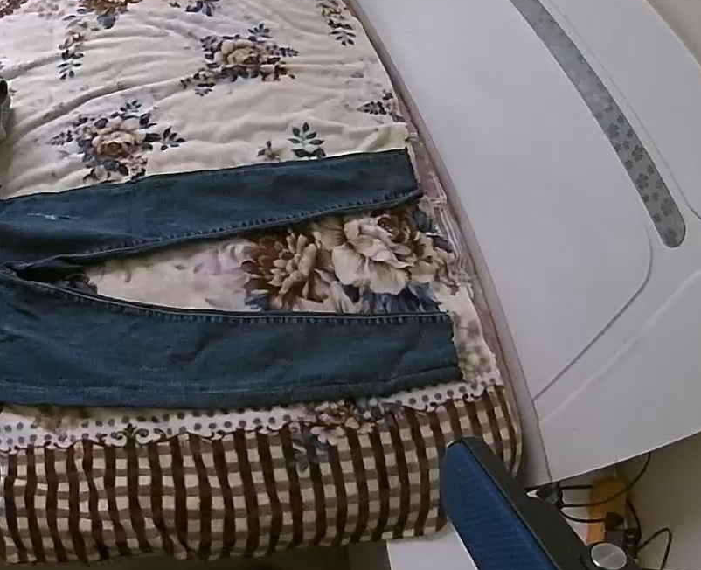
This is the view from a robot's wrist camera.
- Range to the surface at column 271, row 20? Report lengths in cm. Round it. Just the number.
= 103
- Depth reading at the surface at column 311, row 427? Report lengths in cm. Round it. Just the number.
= 67
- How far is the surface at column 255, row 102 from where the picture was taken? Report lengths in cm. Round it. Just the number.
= 92
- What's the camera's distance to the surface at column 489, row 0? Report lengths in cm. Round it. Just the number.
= 74
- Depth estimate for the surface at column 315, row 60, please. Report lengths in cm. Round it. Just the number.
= 99
